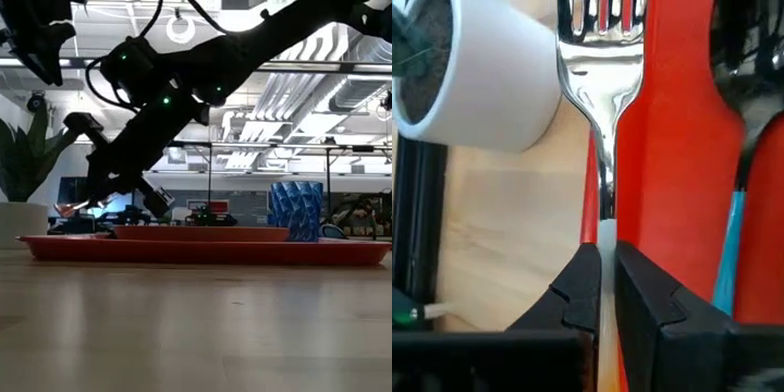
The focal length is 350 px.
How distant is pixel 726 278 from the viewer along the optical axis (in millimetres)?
145

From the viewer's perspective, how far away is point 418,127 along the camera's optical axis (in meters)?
0.195

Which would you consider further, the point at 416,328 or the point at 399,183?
the point at 399,183

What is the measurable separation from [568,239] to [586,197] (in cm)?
4.3

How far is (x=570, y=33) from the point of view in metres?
0.100

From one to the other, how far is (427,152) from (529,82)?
162 mm

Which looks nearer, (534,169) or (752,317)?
(752,317)

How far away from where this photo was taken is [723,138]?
0.156 m

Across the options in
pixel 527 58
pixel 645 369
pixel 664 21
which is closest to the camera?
pixel 645 369

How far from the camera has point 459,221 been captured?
0.304 meters

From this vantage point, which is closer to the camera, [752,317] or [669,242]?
[752,317]

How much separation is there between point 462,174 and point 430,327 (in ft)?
0.477

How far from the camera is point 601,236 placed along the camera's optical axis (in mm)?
100

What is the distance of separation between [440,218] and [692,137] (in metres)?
0.251

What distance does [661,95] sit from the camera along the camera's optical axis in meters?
0.177

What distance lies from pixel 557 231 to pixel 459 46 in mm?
118

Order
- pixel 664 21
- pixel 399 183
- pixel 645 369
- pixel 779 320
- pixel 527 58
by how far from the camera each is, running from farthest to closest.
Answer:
pixel 399 183 > pixel 527 58 > pixel 664 21 > pixel 779 320 > pixel 645 369

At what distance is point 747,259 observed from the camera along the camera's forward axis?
0.146 meters

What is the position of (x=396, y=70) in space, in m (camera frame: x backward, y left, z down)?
(-0.191, 0.106, -0.070)

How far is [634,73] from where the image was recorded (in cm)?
10.2

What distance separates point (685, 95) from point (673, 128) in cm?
1.6

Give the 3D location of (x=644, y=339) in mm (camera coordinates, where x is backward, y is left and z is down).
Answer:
(-69, -11, 28)

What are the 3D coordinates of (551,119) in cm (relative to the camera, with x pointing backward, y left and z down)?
(-23.2, 2.4, -5.1)

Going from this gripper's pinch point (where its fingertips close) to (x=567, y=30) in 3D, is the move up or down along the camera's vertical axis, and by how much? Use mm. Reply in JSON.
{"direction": "up", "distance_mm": 66}

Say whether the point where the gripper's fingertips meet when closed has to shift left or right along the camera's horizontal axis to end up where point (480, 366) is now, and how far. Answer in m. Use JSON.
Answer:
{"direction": "left", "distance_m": 0.016}

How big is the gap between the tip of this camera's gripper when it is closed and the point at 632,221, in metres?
0.076

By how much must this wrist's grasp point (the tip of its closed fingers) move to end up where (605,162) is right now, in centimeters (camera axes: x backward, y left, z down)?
(0.6, 0.0, -2.8)
